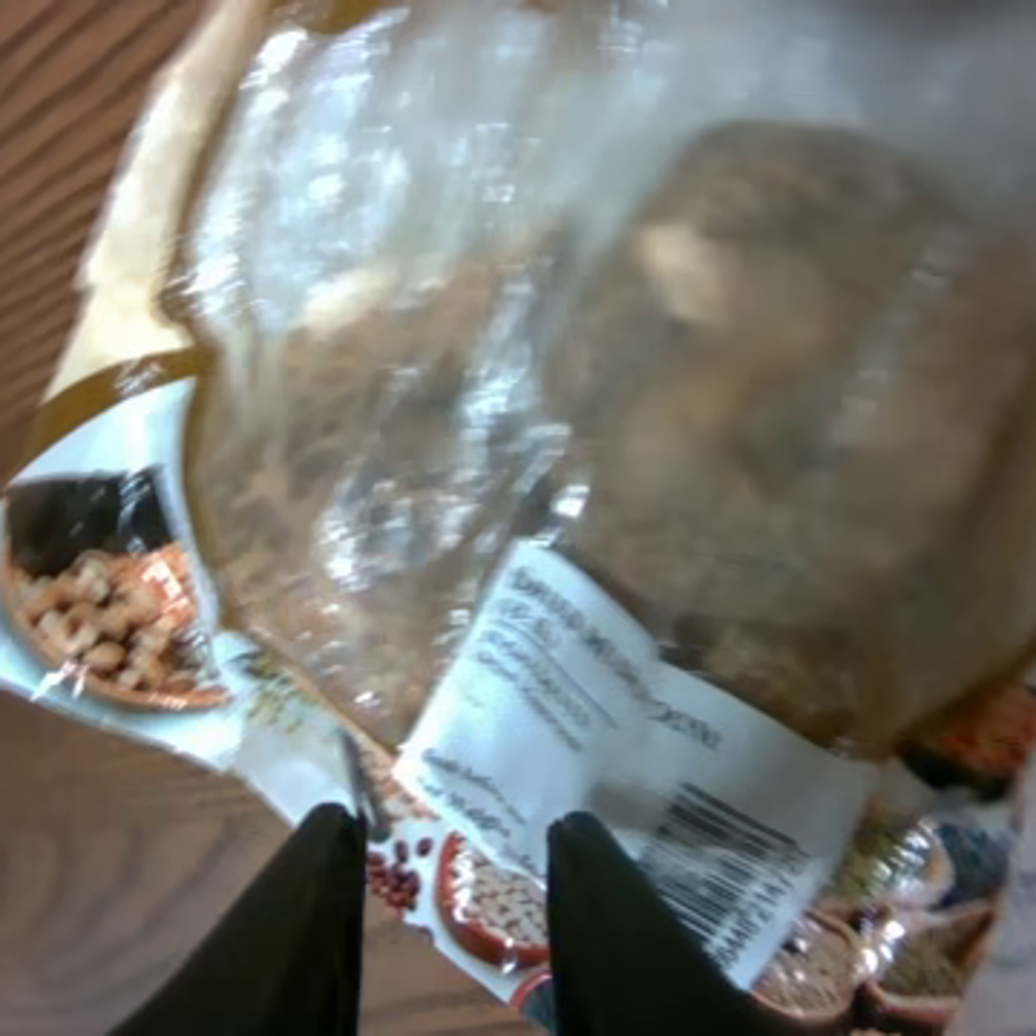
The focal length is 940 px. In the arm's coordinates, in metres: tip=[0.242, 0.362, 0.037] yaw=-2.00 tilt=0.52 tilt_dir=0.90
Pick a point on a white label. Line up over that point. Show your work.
White label: pixel (660, 764)
Spot straight below the gripper: (518, 792)
Gap right in the image: about 0.015 m
Gap up in the image: about 0.007 m
Image right, in the arm's axes = (cos(yaw), sin(yaw)) = (cos(-2.00), sin(-2.00)) = (-0.416, -0.909)
Image up, in the arm's axes = (-sin(yaw), cos(yaw)) = (0.909, -0.416)
Move = gap right * image right + gap up * image up = 0.015 * (-0.416, -0.909) + 0.007 * (0.909, -0.416) = (0.000, -0.017) m
New position = tip + move = (0.242, 0.362) + (0.000, -0.017) = (0.242, 0.345) m
Length of the move = sqrt(0.000^2 + (-0.017)^2) = 0.017 m
Lined up already (within 0.02 m)? 0.017 < 0.02, so yes
